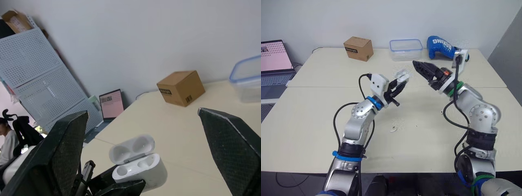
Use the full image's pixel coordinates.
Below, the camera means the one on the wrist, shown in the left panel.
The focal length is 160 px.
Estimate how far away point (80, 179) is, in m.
0.195
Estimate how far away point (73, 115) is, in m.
0.088
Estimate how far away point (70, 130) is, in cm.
7.3
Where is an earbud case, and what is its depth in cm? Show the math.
Position in the image: (141, 167)
Edge pixels: (112, 176), (159, 156)
Apparent size = sqrt((159 - 112)^2 + (176 - 156)^2) = 51 px
Actual size ≈ 5.1 cm
Distance from the camera = focal length * actual size / apparent size = 160 * 5.1 / 51 = 16.0 cm
